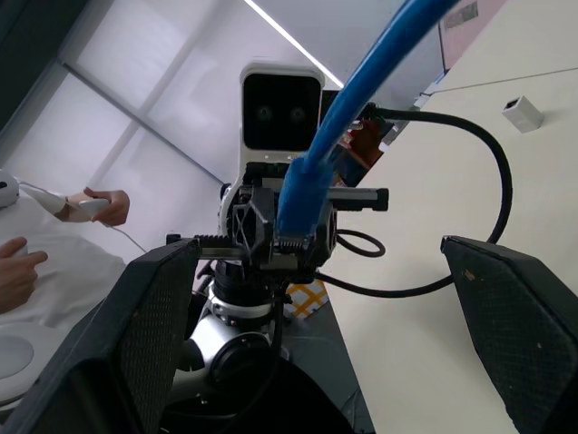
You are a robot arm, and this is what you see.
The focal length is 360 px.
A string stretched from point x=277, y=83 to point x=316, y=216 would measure 117 millimeters.
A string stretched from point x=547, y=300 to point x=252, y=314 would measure 256 millimeters.
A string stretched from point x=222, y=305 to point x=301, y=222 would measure 221 millimeters.
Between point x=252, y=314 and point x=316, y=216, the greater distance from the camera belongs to point x=252, y=314.
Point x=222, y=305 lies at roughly 300 millimeters from the camera.
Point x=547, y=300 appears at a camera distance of 65 millimeters.
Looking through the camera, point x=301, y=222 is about 99 millimeters away.
